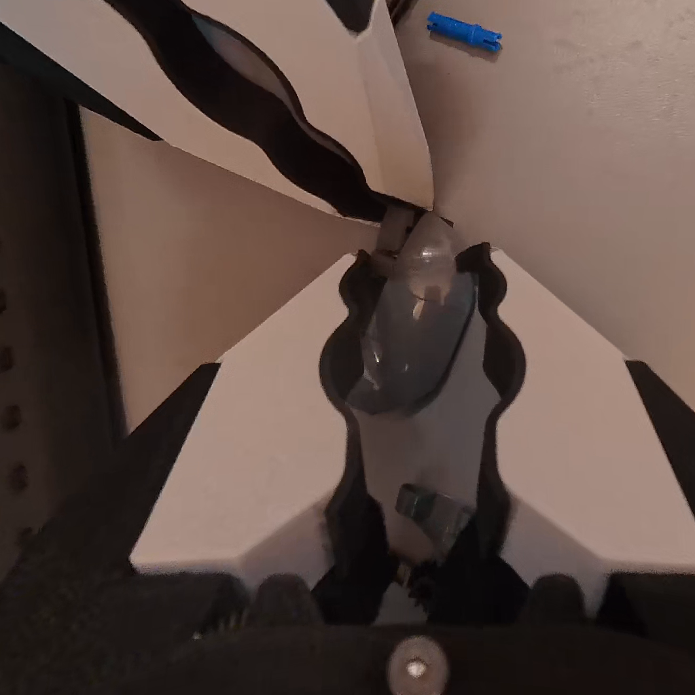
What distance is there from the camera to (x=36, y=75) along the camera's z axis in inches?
4.86

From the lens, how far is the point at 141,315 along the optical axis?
216 mm

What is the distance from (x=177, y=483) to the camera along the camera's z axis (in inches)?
3.03

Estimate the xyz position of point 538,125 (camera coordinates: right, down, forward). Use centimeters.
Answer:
(5.5, -6.4, 14.1)

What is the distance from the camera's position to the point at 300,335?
0.101 m

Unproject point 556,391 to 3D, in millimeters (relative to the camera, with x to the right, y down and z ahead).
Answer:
(35, 7, 84)

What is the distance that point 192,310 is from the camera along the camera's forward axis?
204 mm

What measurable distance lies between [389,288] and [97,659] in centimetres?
10.5

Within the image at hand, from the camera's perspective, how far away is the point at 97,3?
102 millimetres

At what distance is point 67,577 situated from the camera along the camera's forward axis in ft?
0.223

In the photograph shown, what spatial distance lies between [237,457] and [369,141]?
0.077 m

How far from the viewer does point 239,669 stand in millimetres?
54

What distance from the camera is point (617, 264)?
13.2cm

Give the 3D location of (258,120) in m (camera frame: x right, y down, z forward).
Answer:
(-0.021, -0.056, 0.128)
